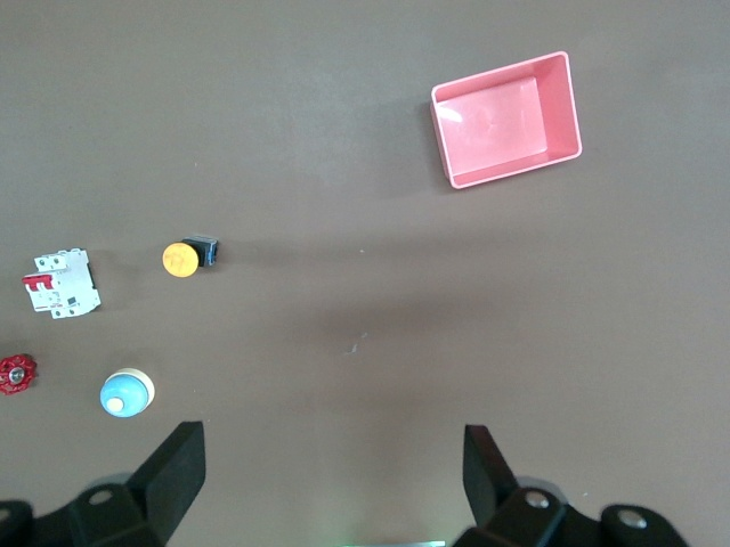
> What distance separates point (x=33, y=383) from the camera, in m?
0.605 meters
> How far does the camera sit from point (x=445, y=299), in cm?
57.9 centimeters
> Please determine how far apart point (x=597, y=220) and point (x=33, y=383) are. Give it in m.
0.785 meters
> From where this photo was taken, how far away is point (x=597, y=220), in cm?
55.6 centimeters
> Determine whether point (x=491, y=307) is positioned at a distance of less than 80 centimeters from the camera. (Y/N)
Y
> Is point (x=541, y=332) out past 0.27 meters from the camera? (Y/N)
Y
